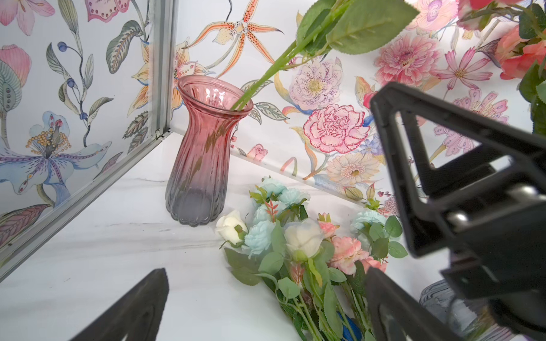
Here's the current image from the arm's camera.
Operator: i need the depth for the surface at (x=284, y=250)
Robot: About 30.1 cm
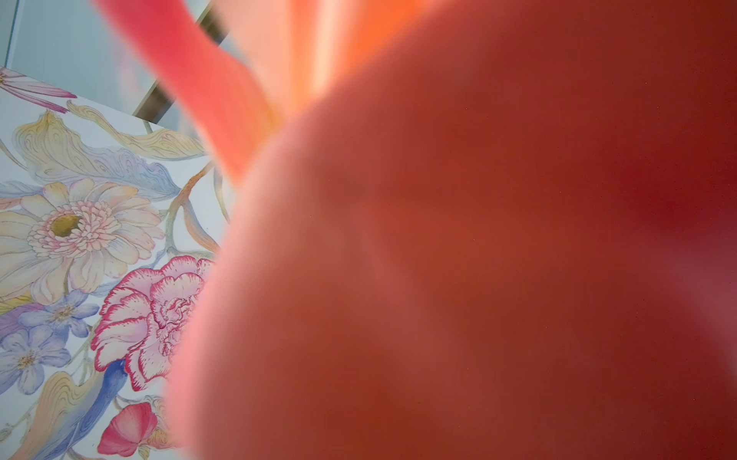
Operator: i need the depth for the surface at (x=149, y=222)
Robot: About 34.0 cm
